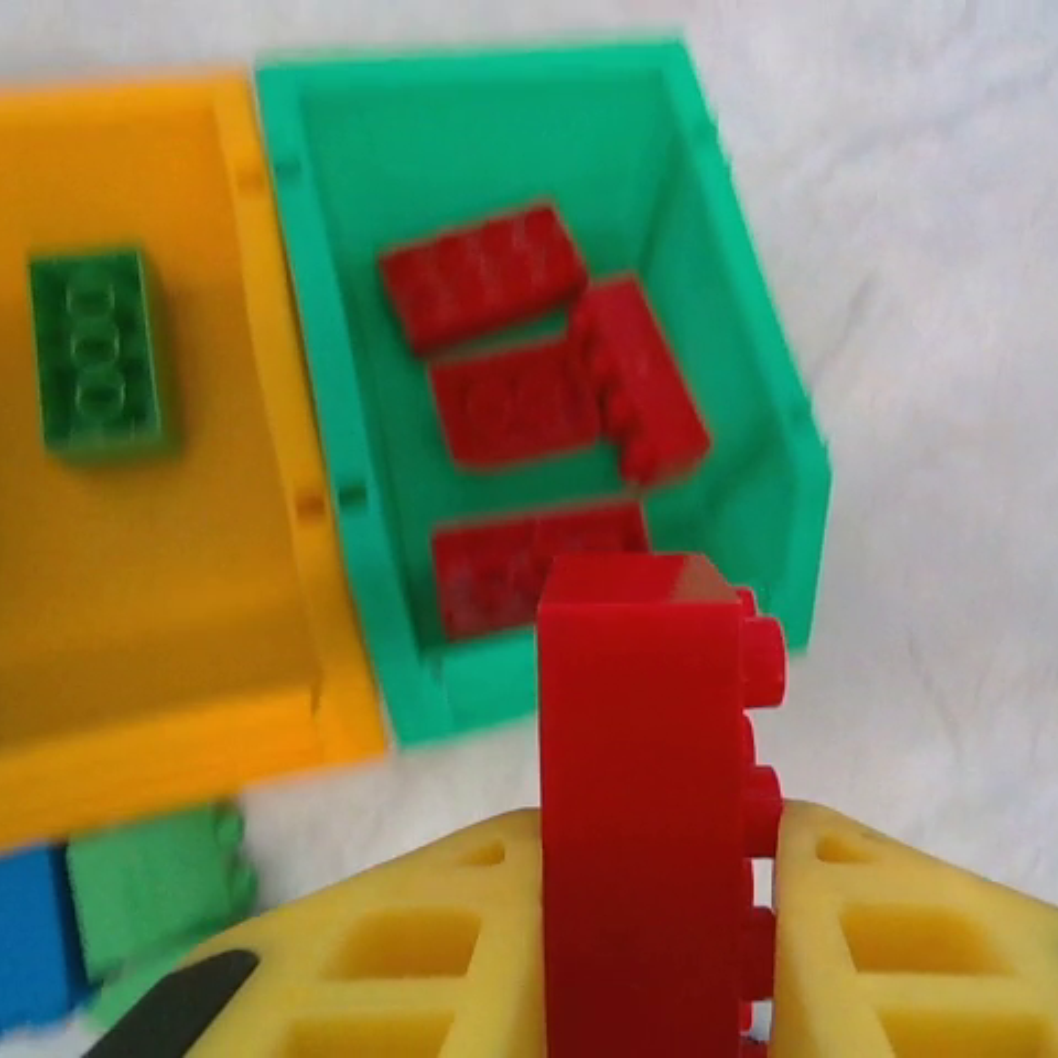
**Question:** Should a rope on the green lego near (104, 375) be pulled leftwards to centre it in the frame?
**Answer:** no

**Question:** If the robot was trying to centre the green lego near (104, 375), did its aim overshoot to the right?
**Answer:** yes

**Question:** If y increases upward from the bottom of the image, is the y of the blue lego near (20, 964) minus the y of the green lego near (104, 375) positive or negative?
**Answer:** negative

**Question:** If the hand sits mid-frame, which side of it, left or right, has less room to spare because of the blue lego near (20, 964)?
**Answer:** left

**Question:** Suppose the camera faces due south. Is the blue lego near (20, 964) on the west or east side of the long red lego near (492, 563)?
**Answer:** east

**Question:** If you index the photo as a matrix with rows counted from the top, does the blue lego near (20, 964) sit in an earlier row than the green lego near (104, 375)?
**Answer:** no

